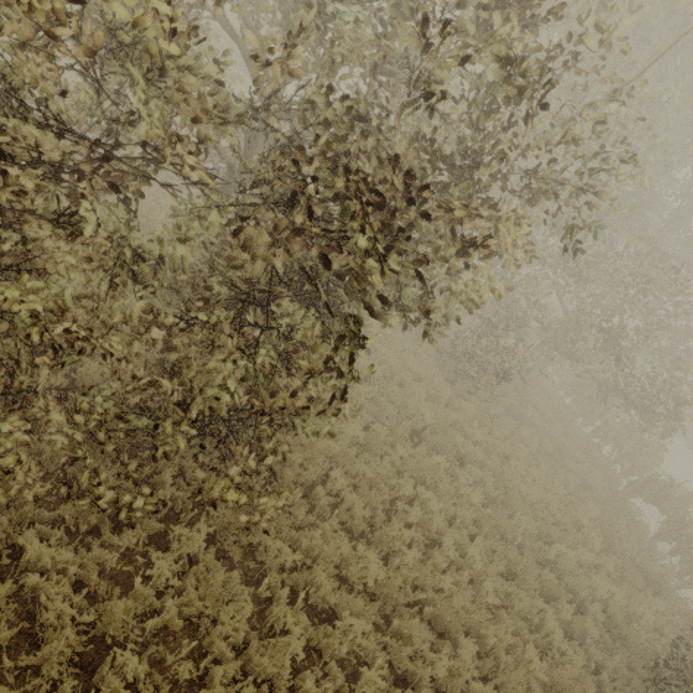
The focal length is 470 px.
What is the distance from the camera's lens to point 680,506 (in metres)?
17.8

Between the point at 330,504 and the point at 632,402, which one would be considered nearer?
the point at 330,504

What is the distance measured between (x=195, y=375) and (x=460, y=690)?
5901 millimetres

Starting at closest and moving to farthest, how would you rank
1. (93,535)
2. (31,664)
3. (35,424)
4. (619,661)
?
(31,664) < (93,535) < (35,424) < (619,661)

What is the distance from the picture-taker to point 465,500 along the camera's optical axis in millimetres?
10297

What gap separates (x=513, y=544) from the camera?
10469mm

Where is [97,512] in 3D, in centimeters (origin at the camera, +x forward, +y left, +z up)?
(585, 307, -205)

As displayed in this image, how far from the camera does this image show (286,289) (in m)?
3.82

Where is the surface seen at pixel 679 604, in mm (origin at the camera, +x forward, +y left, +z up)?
(12515, -9204, -7130)

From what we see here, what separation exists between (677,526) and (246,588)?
619 inches

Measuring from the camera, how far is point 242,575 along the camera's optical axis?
652 centimetres

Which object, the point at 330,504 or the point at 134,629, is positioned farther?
the point at 330,504

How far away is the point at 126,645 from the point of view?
5179 mm

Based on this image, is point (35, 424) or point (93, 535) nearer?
point (93, 535)

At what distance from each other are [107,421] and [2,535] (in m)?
1.60

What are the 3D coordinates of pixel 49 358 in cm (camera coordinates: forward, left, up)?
(443, 275, -11)

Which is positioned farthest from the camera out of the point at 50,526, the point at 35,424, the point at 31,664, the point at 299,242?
the point at 35,424

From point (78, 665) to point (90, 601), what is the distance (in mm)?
638

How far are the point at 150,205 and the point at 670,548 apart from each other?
20824 millimetres

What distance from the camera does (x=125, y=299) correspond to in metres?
3.82

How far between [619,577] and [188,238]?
1353 cm

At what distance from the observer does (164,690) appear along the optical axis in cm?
482

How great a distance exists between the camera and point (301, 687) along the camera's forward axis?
5.78m
